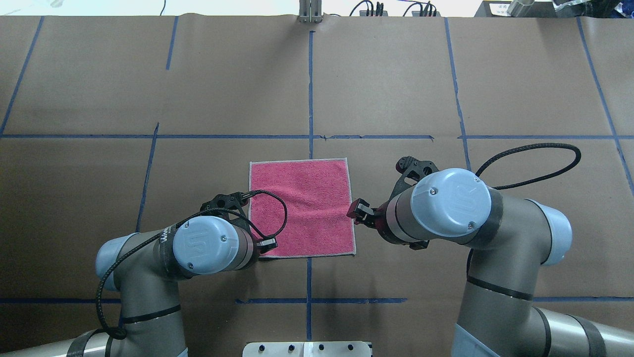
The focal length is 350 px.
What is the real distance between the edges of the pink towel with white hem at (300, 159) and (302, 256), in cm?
24.0
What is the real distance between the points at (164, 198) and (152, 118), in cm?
23.1
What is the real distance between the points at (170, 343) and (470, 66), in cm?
97.4
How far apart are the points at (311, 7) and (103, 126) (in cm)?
64.5
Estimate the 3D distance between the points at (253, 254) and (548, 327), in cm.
43.4
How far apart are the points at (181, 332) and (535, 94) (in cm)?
101.4
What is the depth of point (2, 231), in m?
0.801
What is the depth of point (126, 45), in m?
0.993
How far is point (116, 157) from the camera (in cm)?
86.9
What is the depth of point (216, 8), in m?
1.192
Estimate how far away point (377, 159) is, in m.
0.881
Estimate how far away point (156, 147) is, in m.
0.889
